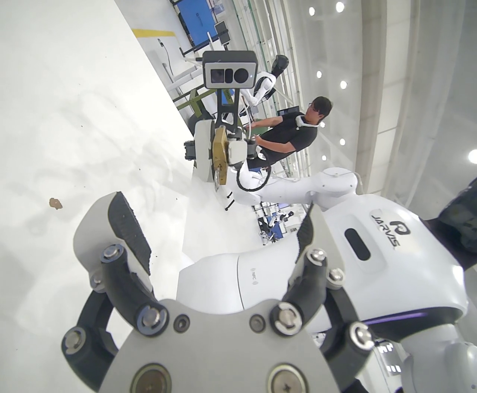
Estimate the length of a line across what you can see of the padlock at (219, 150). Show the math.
Actual size ≈ 5.4 cm
Endpoints: (219, 127), (220, 185)
Size in the image = sqrt((220 - 219)^2 + (185 - 127)^2) = 58 px
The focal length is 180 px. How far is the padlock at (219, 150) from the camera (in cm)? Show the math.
Depth = focal length * actual size / size in the image = 180 * 5.4 / 58 = 16.8 cm
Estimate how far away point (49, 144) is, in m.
0.196
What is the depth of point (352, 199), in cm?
41.5
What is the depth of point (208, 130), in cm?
16.5
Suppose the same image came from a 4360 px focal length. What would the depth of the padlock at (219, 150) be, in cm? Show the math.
Depth = focal length * actual size / size in the image = 4360 * 5.4 / 58 = 405.9 cm
